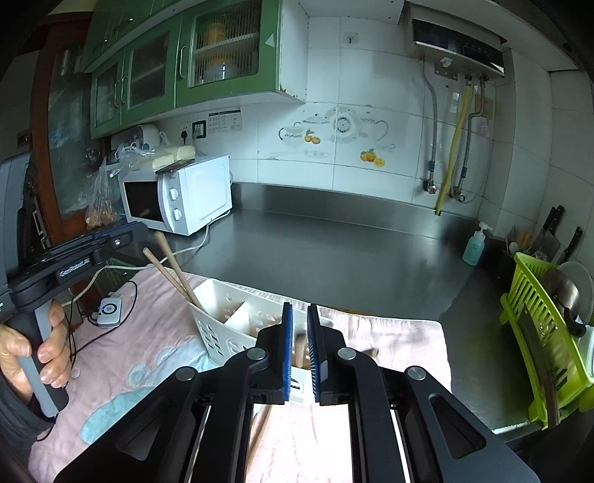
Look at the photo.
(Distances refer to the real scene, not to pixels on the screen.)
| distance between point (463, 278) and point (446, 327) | 272mm |
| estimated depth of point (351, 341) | 399mm |
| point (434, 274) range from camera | 614mm |
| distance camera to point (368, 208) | 881mm |
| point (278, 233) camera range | 816mm |
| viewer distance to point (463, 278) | 597mm |
